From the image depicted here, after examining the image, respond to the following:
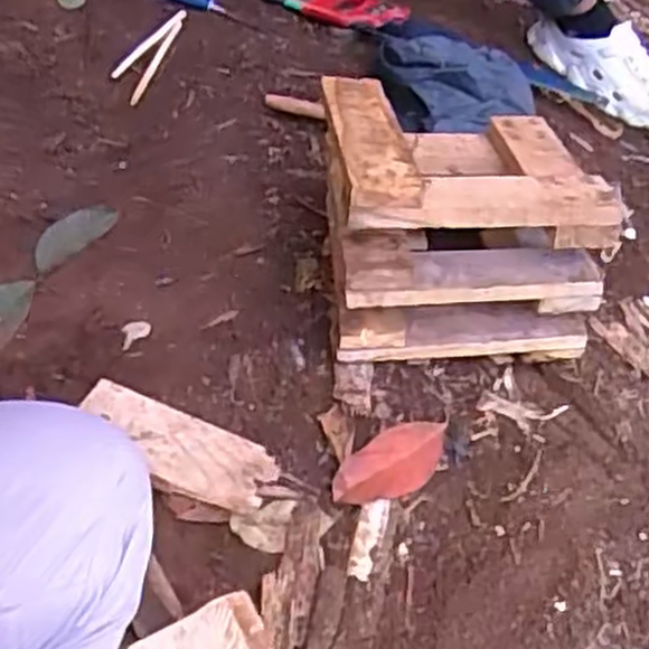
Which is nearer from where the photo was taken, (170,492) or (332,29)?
(170,492)

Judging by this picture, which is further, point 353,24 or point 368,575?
point 353,24

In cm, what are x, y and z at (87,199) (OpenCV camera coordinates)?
(-24.4, -13.0, 93.5)

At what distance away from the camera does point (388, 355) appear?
825mm

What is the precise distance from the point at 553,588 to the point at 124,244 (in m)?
0.523

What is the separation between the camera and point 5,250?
86.6cm

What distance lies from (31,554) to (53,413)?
117mm

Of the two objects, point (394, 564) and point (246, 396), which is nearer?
point (394, 564)

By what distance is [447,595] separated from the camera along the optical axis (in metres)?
0.682

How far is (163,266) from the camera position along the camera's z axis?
885 mm

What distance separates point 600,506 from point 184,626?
386mm

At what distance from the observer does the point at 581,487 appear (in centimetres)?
75.7

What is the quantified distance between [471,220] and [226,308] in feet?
0.886

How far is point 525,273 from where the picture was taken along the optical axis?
2.573ft

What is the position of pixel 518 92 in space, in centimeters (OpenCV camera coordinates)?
(24.7, -29.5, 108.7)

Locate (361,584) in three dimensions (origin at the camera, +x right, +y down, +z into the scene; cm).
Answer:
(3.0, 20.1, 67.9)

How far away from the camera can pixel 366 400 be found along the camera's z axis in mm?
808

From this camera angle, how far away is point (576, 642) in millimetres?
664

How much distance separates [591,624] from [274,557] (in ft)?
0.836

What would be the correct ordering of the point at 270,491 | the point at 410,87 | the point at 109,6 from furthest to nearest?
the point at 109,6, the point at 410,87, the point at 270,491

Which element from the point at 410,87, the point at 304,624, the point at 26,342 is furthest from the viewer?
the point at 410,87

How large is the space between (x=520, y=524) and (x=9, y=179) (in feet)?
1.998

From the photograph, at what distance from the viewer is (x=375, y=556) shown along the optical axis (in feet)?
2.292
